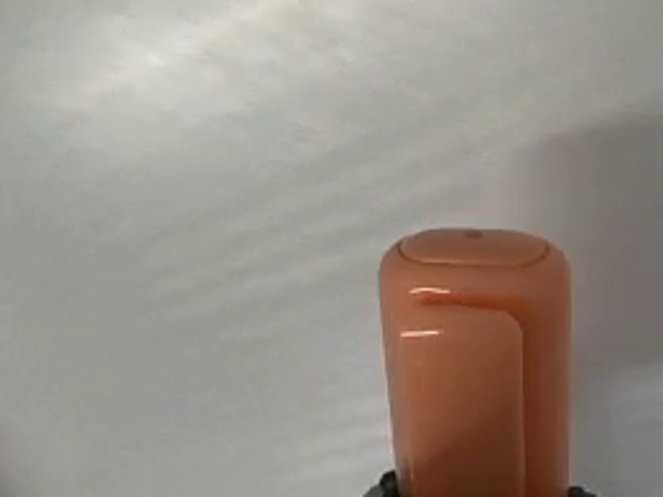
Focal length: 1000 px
**I'd like to know the distance between the surface at (549, 64) and the surface at (34, 59). Answer in m.**
Roughly 0.082 metres in a straight line.

**I'd like to know the distance between the surface at (582, 151) and the surface at (592, 454). Answer in m.**
Roughly 0.054 metres in a straight line.

**I'd like to know the distance between the surface at (146, 347) and the surface at (603, 39). Answer in m.**
Roughly 0.098 metres in a straight line.

**The surface at (146, 347) vs the surface at (582, 151): is the first one nearer the camera? Answer yes or no.**
no

**Give me the depth of the surface at (592, 454). Answer in m.**
About 0.168 metres from the camera.

**Say the depth of the surface at (42, 442). Answer in m.**
0.206 metres from the camera.

